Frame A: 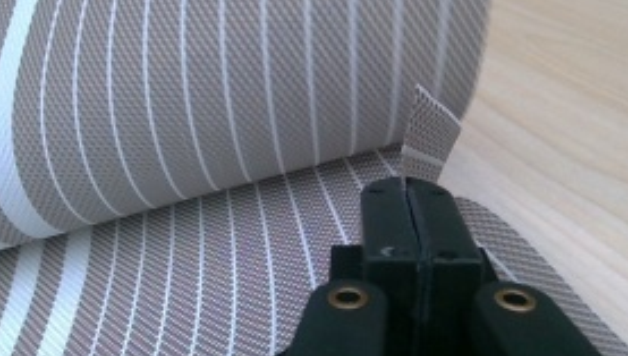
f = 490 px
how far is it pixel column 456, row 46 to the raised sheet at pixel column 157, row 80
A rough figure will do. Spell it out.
Nine centimetres.
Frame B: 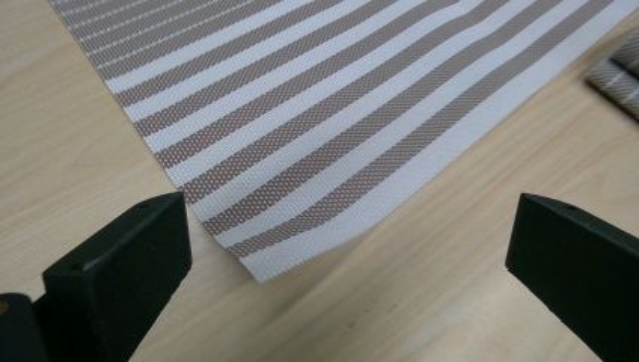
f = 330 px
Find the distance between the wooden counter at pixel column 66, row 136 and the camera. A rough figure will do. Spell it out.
Sixteen centimetres.
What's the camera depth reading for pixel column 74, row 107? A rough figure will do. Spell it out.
Seventeen centimetres.
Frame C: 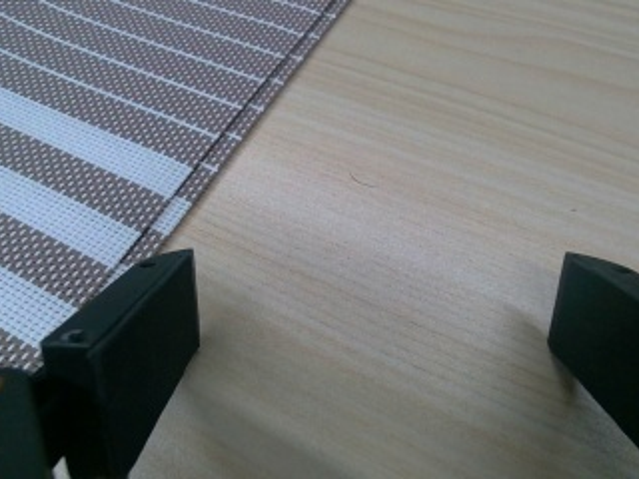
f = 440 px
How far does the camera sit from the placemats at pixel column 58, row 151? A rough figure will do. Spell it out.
Thirteen centimetres.
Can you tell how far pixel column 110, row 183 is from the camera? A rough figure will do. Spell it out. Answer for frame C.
Twelve centimetres.
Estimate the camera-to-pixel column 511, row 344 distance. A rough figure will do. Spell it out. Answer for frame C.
Ten centimetres.
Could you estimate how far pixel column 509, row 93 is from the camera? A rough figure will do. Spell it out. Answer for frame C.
Fourteen centimetres.
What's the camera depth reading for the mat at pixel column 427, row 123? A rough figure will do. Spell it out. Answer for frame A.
Sixteen centimetres.
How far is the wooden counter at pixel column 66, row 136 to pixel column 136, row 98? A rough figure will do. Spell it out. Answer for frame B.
Four centimetres.
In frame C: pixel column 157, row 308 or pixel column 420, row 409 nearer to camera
Pixel column 157, row 308.
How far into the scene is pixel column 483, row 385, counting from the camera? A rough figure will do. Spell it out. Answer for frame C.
Ten centimetres.
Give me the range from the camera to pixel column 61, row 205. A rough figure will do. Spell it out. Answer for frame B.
Fifteen centimetres.
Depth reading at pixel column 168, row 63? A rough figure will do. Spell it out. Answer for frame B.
Nineteen centimetres.
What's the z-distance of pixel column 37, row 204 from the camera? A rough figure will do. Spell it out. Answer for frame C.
Twelve centimetres.
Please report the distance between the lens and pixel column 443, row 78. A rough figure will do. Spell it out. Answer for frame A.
Sixteen centimetres.
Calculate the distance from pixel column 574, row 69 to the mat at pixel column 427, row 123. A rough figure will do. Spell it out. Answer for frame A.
Twelve centimetres.
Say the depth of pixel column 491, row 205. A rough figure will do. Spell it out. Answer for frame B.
Sixteen centimetres.
